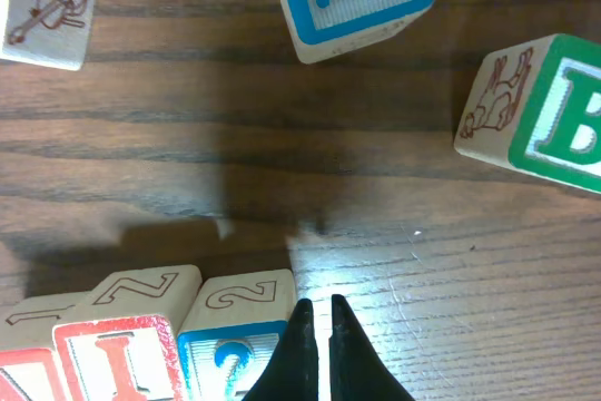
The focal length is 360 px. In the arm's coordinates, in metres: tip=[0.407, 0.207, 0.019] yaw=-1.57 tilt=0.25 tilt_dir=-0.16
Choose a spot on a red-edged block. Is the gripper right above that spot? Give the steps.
Red-edged block: at (10, 369)
Going straight down, the gripper lands at: (309, 288)
Error right in the picture ≈ -0.076 m
Error up in the picture ≈ -0.007 m
Picture right, in the arm's axes = (cos(yaw), sin(yaw)) = (cos(-1.57), sin(-1.57)) = (0.001, -1.000)
Picture up, in the arm's axes = (-sin(yaw), cos(yaw)) = (1.000, 0.001)
Move = error right · picture right + error up · picture up = -0.076 · (0.001, -1.000) + (-0.007) · (1.000, 0.001) = (-0.007, 0.076) m
Target = tip + move = (0.407, 0.207) + (-0.007, 0.076) = (0.400, 0.283) m
Length of the move = √((-0.007)² + 0.076²) = 0.076 m
Lined up (within 0.02 m)? 0.076 ≥ 0.02, so no
